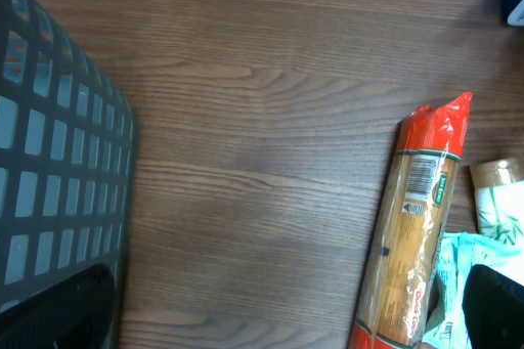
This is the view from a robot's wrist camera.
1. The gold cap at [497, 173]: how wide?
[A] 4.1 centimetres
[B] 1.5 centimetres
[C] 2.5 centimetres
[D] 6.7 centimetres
C
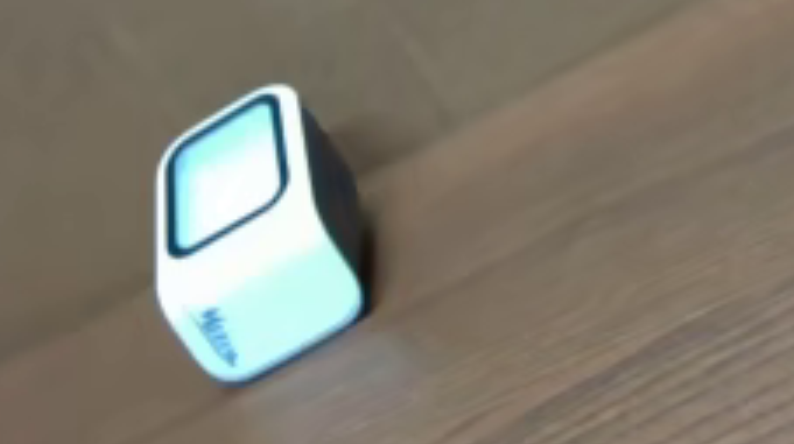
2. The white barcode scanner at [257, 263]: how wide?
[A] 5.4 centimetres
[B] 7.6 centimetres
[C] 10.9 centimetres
C
